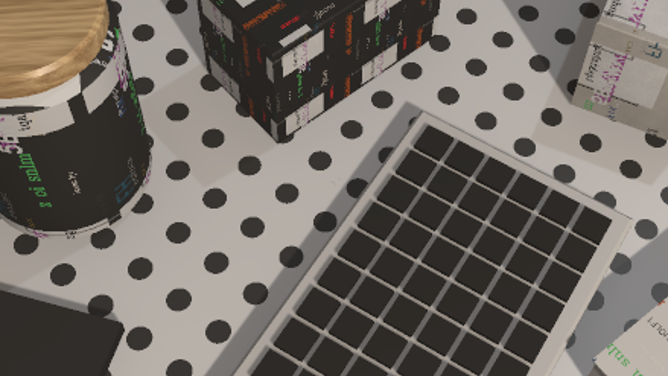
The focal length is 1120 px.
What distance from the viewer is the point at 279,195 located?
0.600 meters

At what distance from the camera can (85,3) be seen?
490mm

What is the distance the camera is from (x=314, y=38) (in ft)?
1.847

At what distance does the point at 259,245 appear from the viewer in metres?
0.585

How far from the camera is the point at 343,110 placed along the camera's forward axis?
62.9 centimetres

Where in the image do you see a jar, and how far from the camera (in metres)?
(37, 86), 0.477 metres
